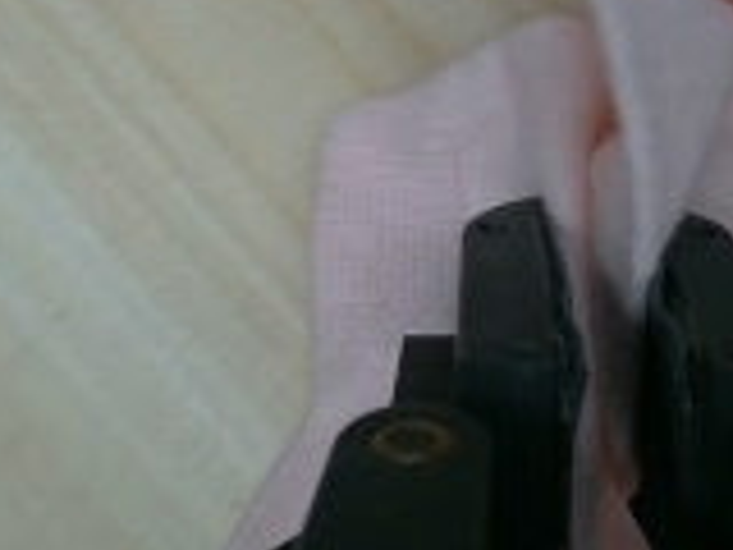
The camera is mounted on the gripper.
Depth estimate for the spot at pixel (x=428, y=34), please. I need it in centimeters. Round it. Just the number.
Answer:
13
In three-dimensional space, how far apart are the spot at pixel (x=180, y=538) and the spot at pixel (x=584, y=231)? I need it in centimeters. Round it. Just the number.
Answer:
7
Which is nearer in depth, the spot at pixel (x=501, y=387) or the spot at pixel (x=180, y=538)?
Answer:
spot at pixel (x=501, y=387)
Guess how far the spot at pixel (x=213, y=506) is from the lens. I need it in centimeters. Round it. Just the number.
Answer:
13
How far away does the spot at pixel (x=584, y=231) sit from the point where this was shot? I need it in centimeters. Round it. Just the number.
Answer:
10
